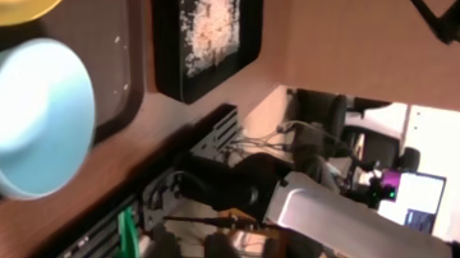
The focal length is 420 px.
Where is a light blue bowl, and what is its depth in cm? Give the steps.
Position in the image: (23, 115)
Edge pixels: (0, 52), (53, 190)
Size in pixels = √((53 − 0)² + (190 − 52)²) = 148 px
True size ≈ 12.0 cm
Depth = focal length × true size / size in pixels = 420 × 12.0 / 148 = 34.1 cm
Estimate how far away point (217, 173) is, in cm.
56.0
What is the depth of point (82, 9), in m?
0.399
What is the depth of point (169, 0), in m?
0.482
